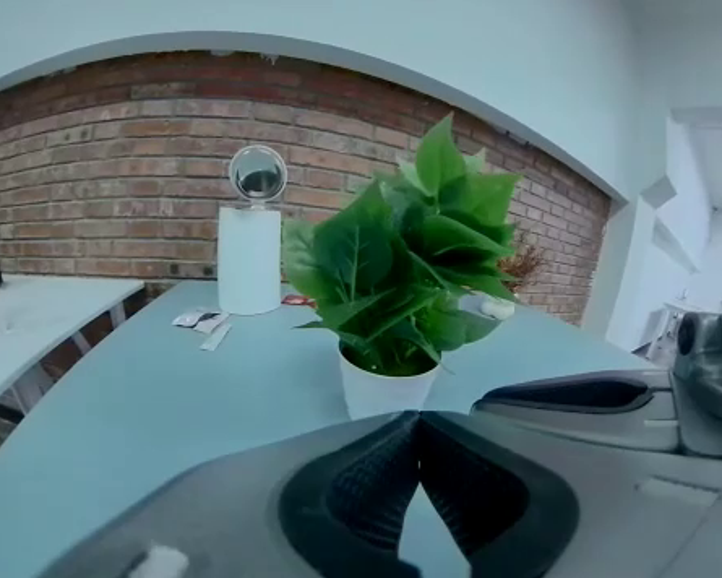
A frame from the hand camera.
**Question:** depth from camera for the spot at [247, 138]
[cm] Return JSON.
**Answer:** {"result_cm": 61.7}

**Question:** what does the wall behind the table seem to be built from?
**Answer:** reddish-brown bricks

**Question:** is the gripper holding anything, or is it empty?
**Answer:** nothing gripped, it looks empty

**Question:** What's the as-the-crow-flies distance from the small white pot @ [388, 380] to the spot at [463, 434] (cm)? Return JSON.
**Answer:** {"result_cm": 12.5}

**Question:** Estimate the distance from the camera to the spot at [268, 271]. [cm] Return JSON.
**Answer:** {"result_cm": 51.4}

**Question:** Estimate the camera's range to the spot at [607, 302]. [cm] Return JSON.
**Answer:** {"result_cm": 101.9}

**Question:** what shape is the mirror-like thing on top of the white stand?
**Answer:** it's round, like a disc.

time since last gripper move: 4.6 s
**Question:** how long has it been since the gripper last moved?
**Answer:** 4.6 seconds

